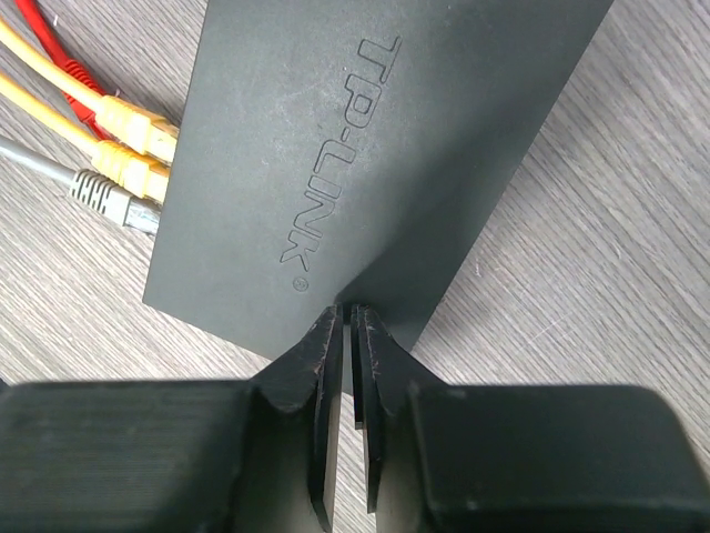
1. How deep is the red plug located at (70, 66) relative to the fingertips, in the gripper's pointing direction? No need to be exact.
~0.08 m.
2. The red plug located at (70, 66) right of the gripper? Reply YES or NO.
NO.
